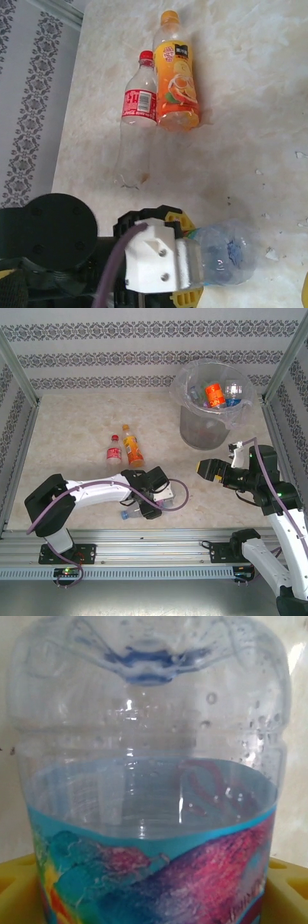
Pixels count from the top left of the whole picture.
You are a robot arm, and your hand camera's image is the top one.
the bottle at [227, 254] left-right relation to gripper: right
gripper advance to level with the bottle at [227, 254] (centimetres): 17
